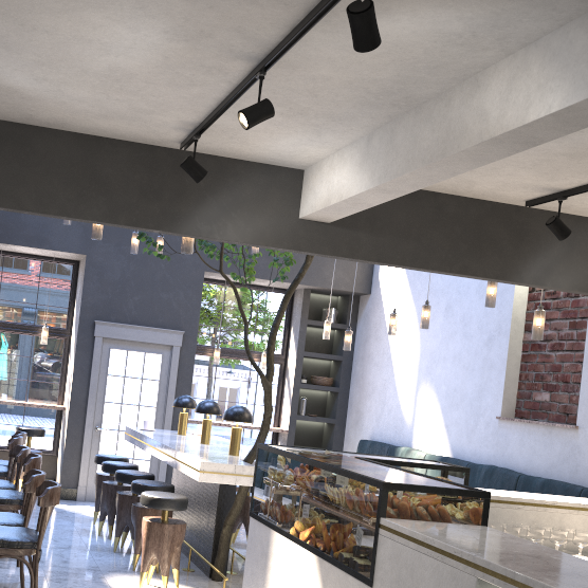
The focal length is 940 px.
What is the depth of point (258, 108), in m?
3.92
